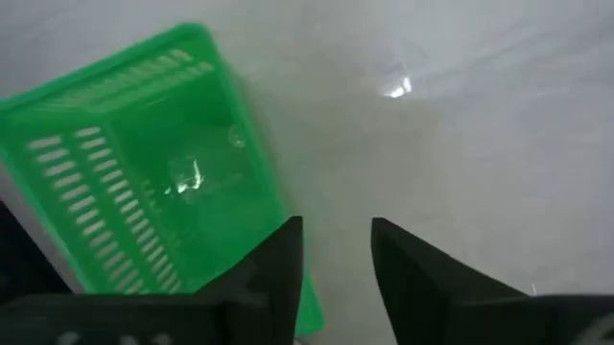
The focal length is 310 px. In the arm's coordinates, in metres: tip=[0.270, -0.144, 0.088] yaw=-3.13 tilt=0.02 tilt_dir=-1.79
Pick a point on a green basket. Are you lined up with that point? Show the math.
Green basket: at (130, 152)
Going straight down, the gripper lands at: (325, 159)
Gap right in the image: about -0.127 m
Gap up in the image: about 0.003 m
Image right, in the arm's axes = (cos(yaw), sin(yaw)) = (cos(-3.13), sin(-3.13)) = (-1.000, -0.012)
Image up, in the arm's axes = (-sin(yaw), cos(yaw)) = (0.012, -1.000)
Move = gap right * image right + gap up * image up = -0.127 * (-1.000, -0.012) + 0.003 * (0.012, -1.000) = (0.127, -0.001) m
Goal = tip + move = (0.270, -0.144) + (0.127, -0.001) = (0.397, -0.145) m
Length of the move = sqrt(0.127^2 + (-0.001)^2) = 0.127 m
Lined up (within 0.02 m)? 0.127 >= 0.02, so no
